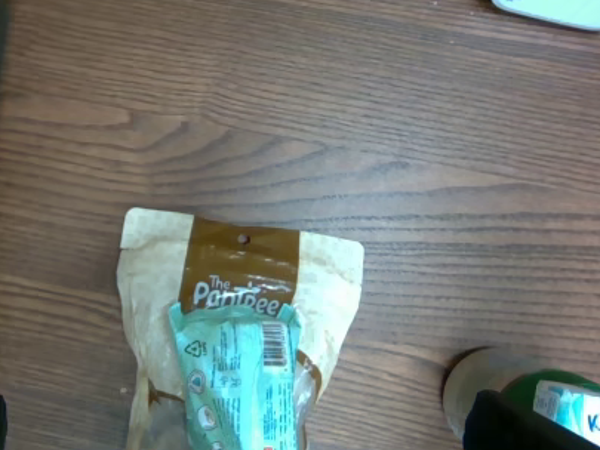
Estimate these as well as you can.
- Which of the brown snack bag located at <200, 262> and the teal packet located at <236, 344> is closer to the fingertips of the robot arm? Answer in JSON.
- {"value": "teal packet"}
